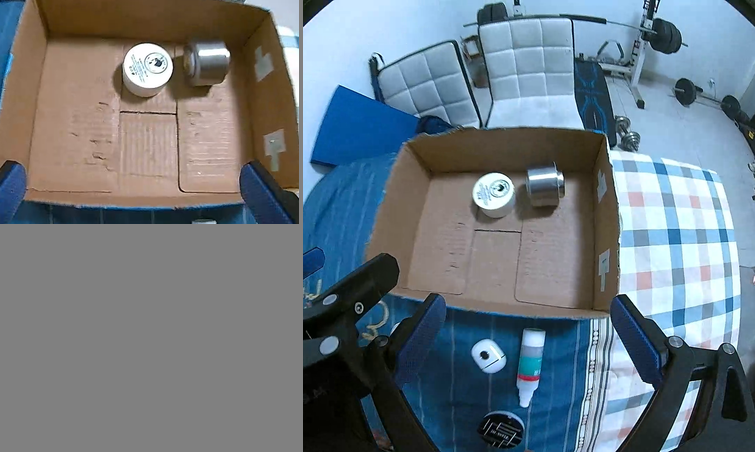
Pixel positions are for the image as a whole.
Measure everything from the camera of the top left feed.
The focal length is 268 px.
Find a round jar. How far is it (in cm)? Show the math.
Pixel: (148, 70)
Edges: (147, 43), (147, 97)
Span in the image = 97 - 43 = 54 px
True span ≈ 7.6 cm
Distance = focal length · true span / span in the image = 268 · 7.6 / 54 = 37.7 cm
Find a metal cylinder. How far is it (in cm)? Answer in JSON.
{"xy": [207, 59], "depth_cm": 34.2}
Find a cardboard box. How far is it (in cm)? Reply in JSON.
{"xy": [60, 93], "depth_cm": 37.2}
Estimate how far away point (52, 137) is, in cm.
34.6
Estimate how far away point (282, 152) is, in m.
0.292
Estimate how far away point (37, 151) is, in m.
0.335
